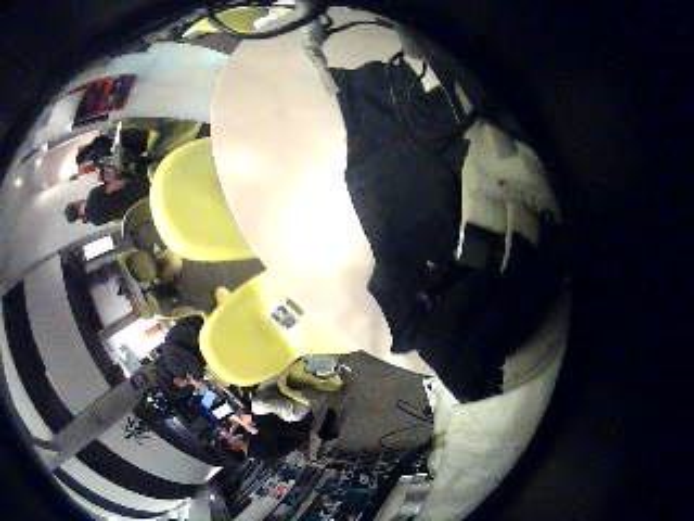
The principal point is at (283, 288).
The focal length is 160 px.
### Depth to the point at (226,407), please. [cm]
125.0

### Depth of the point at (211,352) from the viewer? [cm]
65.0

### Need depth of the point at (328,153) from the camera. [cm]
17.3

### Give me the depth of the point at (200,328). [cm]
135.6

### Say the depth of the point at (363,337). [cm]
26.4

